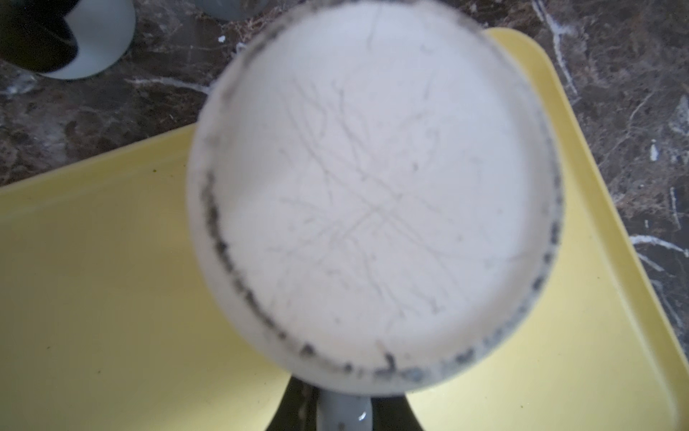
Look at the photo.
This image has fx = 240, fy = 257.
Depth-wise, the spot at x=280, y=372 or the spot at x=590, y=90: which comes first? The spot at x=280, y=372.
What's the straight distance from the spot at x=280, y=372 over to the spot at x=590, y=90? Approx. 26.6 centimeters.
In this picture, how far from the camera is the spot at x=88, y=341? Approx. 11.7 centimeters.
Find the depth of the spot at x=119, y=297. Approx. 12.0 centimeters.
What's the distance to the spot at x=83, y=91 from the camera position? Approx. 13.3 centimeters.
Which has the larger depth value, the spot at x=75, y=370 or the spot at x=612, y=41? The spot at x=612, y=41.
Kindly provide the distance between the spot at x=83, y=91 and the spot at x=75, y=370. Approx. 13.6 centimeters.
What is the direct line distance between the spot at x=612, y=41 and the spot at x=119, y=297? Approx. 35.2 centimeters.
